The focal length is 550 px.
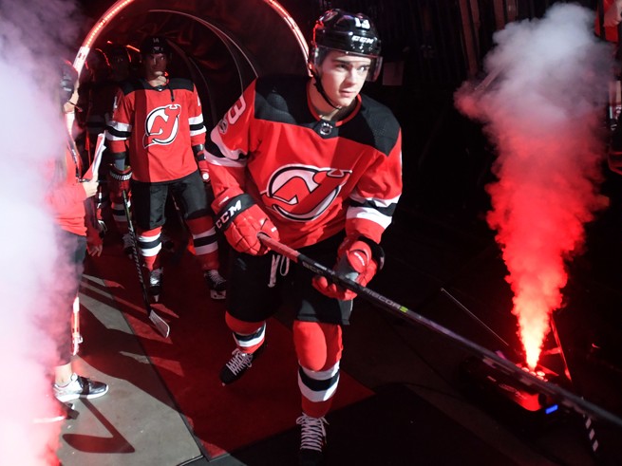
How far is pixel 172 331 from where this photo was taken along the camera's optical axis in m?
4.13

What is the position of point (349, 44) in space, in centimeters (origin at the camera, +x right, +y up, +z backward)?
(17, 83, -243)

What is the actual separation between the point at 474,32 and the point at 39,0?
3.53m

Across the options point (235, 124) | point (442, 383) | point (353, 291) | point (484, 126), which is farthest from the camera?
point (484, 126)

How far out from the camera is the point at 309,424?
2.86 m

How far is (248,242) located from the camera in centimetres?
275

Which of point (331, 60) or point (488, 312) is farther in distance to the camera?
point (488, 312)

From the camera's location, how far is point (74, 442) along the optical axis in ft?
9.44

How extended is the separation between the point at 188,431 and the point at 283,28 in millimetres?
3295

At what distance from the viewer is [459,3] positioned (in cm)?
489

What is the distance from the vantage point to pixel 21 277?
2597 millimetres

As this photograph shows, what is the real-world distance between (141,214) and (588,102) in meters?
3.45

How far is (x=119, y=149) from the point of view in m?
4.51

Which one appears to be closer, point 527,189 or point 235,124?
point 235,124

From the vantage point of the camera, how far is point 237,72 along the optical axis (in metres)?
5.89

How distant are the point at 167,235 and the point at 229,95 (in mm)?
1765

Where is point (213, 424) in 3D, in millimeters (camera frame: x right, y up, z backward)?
(-554, -1084, -3093)

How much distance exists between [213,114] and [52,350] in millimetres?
4424

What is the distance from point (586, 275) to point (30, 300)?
370 cm

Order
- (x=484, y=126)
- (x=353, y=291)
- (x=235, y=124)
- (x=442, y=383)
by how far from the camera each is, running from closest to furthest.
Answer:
(x=353, y=291) → (x=235, y=124) → (x=442, y=383) → (x=484, y=126)

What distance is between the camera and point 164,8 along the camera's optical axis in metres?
4.19

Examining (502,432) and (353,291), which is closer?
(353,291)

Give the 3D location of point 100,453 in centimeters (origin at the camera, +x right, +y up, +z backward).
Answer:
(-109, -114, -282)
